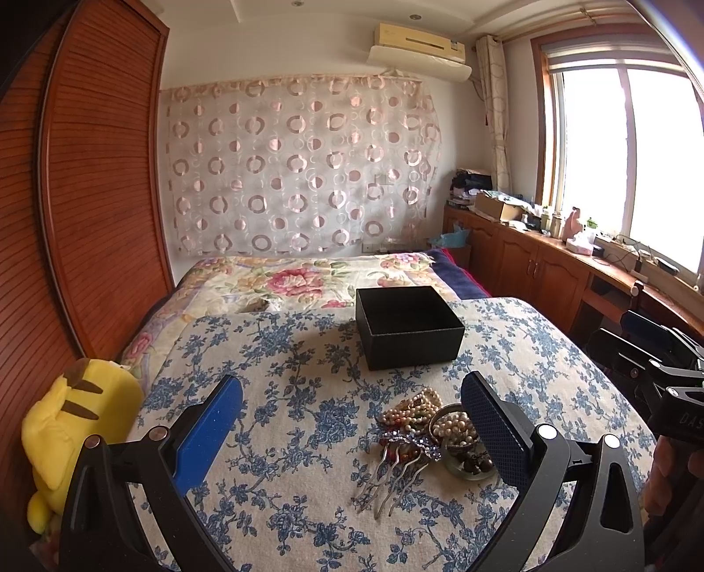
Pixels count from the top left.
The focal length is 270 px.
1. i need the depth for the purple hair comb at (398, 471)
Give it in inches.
8.5
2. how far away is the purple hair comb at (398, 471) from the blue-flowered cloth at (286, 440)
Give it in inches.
4.6
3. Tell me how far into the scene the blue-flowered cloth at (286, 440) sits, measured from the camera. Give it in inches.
9.6
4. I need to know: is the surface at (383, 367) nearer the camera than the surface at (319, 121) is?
yes
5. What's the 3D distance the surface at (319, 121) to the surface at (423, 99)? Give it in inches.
35.9
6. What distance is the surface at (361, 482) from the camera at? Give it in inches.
8.1
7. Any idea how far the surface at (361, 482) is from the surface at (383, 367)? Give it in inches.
6.3
